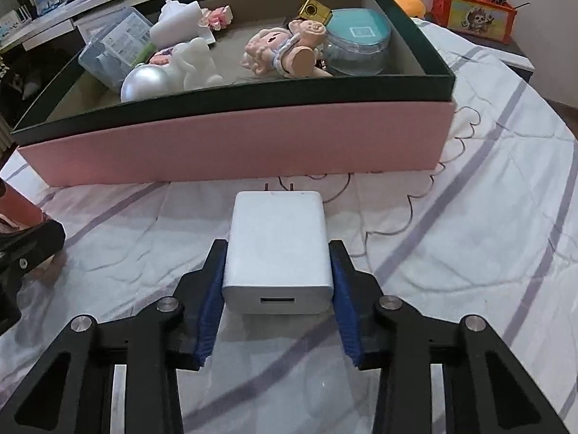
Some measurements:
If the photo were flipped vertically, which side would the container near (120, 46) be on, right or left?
left
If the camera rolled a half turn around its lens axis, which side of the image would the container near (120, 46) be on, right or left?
right
